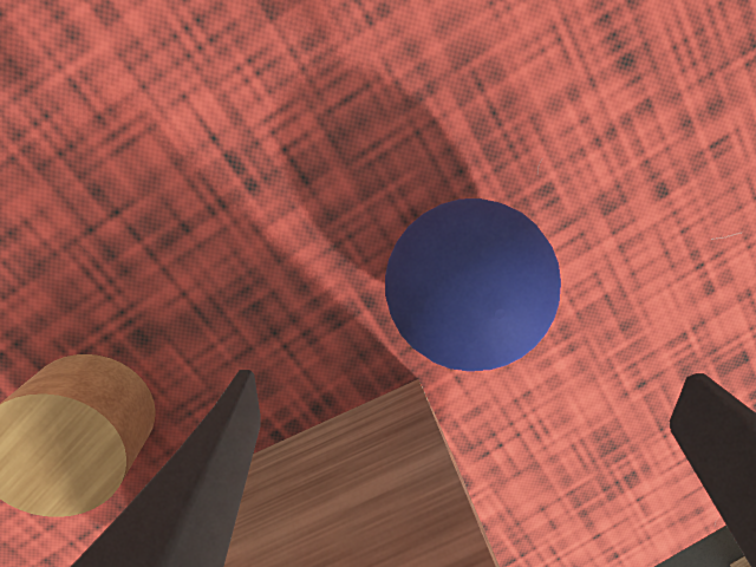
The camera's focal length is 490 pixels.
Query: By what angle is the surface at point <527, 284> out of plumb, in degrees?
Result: 67 degrees
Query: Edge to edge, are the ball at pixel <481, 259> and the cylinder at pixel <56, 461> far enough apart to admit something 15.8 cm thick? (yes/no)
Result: no
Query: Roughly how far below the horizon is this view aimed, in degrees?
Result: 72 degrees
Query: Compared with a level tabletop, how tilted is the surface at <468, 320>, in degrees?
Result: 21 degrees
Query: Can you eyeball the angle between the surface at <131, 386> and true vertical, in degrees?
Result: 0 degrees
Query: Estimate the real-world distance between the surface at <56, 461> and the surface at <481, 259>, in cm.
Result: 15.3 cm
